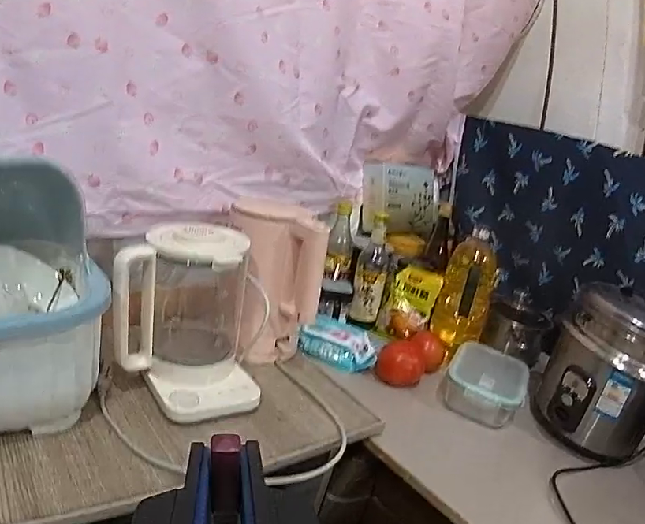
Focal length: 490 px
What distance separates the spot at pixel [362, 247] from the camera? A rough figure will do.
approximately 1.05 m
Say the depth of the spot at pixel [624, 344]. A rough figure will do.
approximately 0.68 m
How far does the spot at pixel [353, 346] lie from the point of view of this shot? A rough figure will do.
approximately 0.88 m
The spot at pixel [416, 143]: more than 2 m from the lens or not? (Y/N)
N
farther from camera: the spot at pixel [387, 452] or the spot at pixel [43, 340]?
the spot at pixel [387, 452]
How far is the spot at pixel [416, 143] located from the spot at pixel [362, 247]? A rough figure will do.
approximately 0.32 m
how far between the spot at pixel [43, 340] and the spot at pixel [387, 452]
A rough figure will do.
approximately 0.48 m
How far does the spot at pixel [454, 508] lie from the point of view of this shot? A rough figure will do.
approximately 0.57 m
